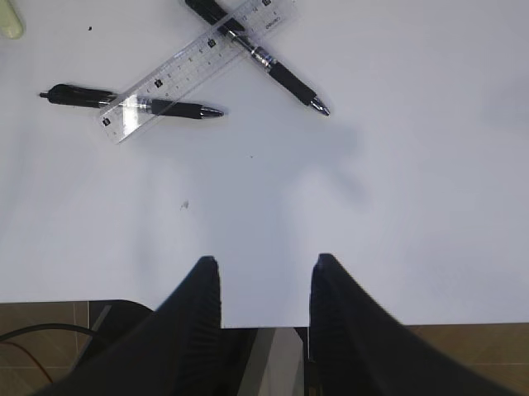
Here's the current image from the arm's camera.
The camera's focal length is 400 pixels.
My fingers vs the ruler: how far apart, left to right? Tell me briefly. Maybe 0.033 meters to the left.
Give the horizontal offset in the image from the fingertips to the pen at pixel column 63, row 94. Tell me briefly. Best guess: 0.150 meters to the left.
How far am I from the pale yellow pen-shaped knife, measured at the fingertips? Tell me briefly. 0.323 meters from the fingertips.
